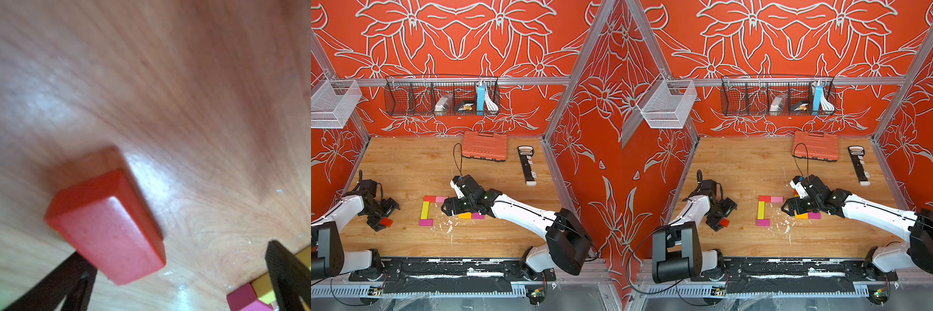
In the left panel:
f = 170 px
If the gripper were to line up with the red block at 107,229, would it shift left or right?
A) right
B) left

B

